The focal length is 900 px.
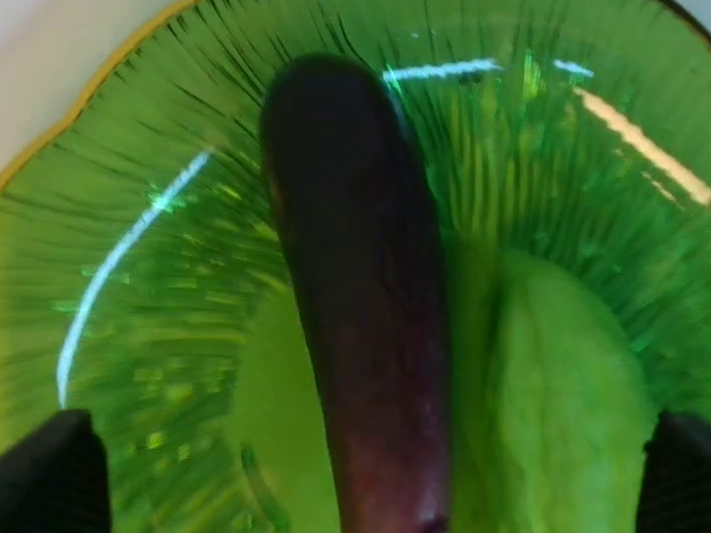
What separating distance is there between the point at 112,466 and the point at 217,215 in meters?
0.07

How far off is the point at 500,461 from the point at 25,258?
131 millimetres

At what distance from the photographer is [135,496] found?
247 mm

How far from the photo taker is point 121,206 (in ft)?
0.77

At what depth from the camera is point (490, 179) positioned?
267 millimetres

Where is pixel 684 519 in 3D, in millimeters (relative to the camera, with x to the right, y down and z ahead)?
(38, 29, 105)

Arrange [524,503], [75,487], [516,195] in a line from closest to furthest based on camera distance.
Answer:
[75,487]
[524,503]
[516,195]

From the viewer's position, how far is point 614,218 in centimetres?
27.1

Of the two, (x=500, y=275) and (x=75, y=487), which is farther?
(x=500, y=275)

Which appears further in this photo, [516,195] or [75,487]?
[516,195]

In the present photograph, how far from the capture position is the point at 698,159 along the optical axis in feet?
0.86

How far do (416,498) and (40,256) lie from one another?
0.363ft

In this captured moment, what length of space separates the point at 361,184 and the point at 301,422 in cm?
8.0

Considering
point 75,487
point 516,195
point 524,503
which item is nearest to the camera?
point 75,487

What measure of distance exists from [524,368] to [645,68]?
91 mm

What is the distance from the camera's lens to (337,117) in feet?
0.71

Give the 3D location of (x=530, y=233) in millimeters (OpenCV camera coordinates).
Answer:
(52, -10, 267)

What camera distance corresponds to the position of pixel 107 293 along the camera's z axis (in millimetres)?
241

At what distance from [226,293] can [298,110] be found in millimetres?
62

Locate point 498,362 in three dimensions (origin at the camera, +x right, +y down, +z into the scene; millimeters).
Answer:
(37, 25, 235)

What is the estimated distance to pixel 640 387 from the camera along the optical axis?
23.6cm

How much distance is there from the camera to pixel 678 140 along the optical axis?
261 millimetres
